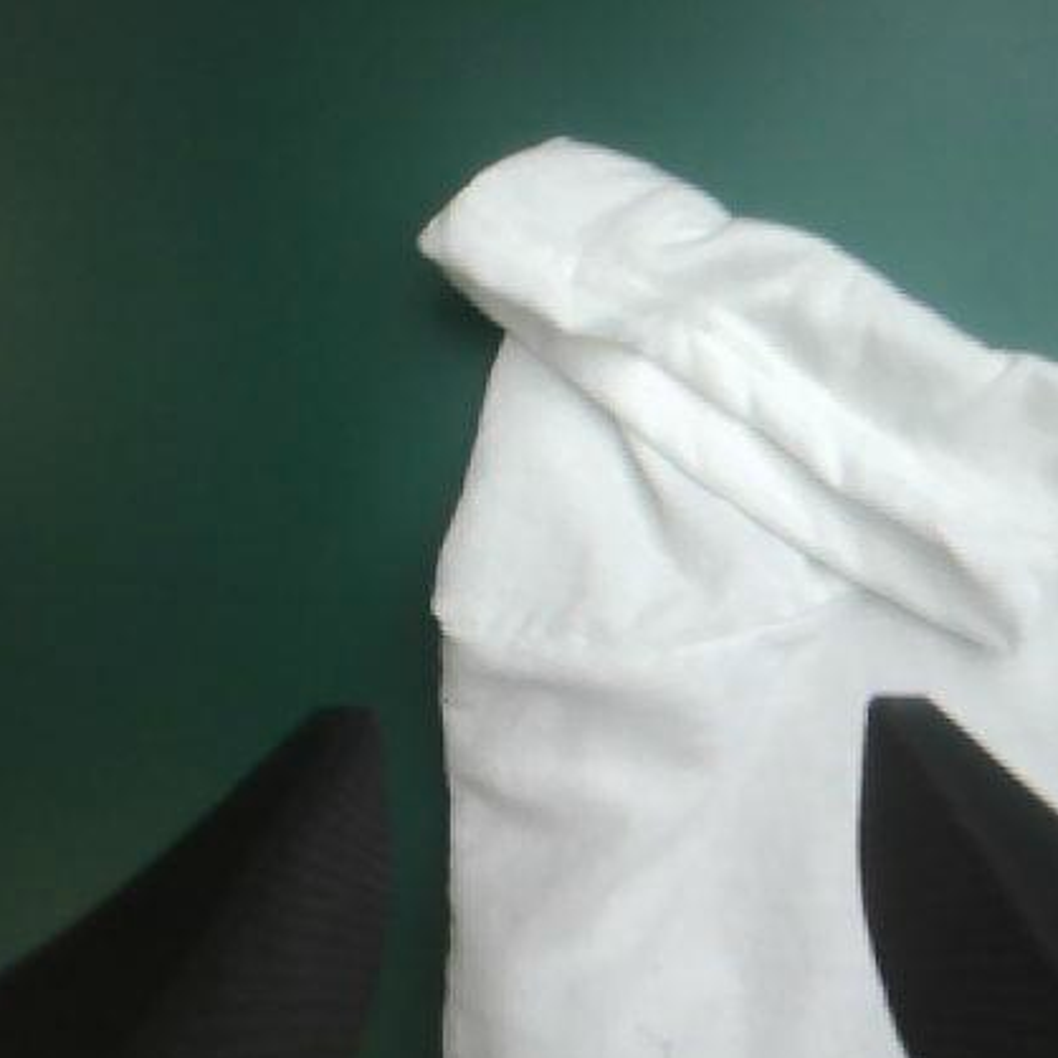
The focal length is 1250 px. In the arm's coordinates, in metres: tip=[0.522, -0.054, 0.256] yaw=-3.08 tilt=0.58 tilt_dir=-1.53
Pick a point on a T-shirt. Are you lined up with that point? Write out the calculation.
T-shirt: at (765, 499)
Going straight down, the gripper lands at: (615, 758)
Error right in the picture ≈ 0.036 m
Error up in the picture ≈ 0.056 m
Picture right, in the arm's axes = (cos(yaw), sin(yaw)) = (cos(-3.08), sin(-3.08)) = (-0.998, -0.062)
Picture up, in the arm's axes = (-sin(yaw), cos(yaw)) = (0.062, -0.998)
Move = error right × picture right + error up × picture up = 0.036 × (-0.998, -0.062) + 0.056 × (0.062, -0.998) = (-0.032, -0.058) m
New position = tip + move = (0.522, -0.054) + (-0.032, -0.058) = (0.490, -0.112) m
Distance to move = √((-0.032)² + (-0.058)²) = 0.066 m
Lined up (within 0.02 m)? 0.066 ≥ 0.02, so no
